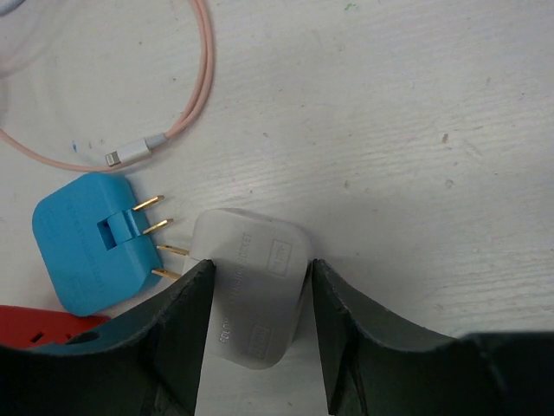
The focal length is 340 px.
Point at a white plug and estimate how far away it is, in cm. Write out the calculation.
Position in the image: (260, 255)
Edge pixels: (224, 358), (260, 216)
Size in the image = sqrt((260 - 224)^2 + (358 - 216)^2) = 146 px
Physical size: about 6.6 cm
Depth = focal length * physical size / size in the image = 340 * 6.6 / 146 = 15.4 cm
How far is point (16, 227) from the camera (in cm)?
19.6
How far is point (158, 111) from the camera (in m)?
0.170
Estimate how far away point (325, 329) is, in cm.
11.5
